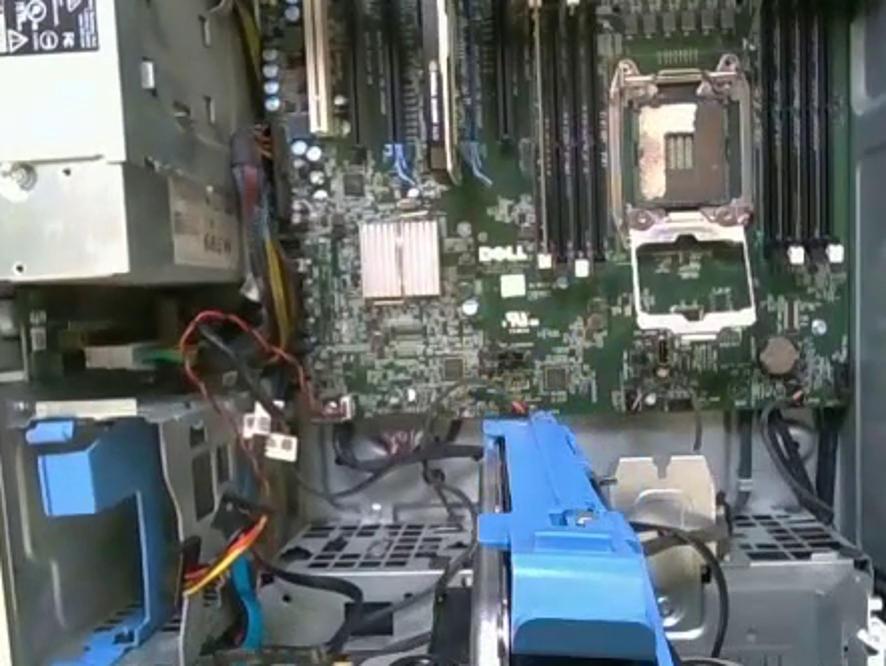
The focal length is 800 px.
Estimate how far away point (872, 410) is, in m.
0.426
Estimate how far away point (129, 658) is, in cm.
35.6
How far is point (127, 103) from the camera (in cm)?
31.3
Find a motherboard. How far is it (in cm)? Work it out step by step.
Pixel: (556, 109)
Edge pixels: (276, 155), (847, 146)
Size in the image = √((847 − 276)² + (155 − 146)²) = 571 px
Real size ≈ 31.7 cm
Distance = focal length × real size / size in the image = 800 × 31.7 / 571 = 44.4 cm
